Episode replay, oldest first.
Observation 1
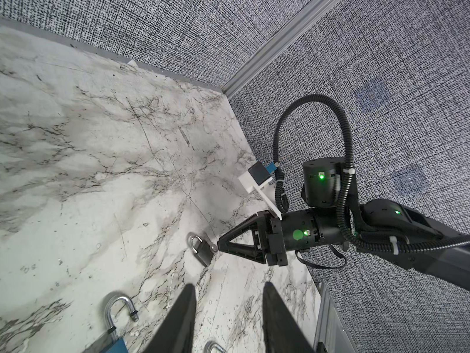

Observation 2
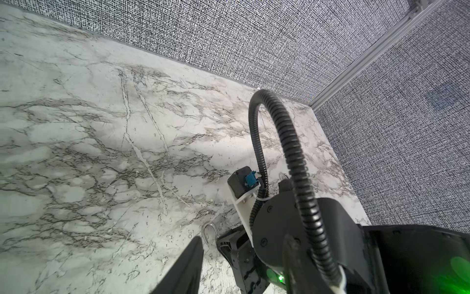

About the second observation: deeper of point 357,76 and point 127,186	point 357,76
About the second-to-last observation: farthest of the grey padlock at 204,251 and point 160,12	point 160,12
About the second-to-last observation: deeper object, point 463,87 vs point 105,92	point 463,87
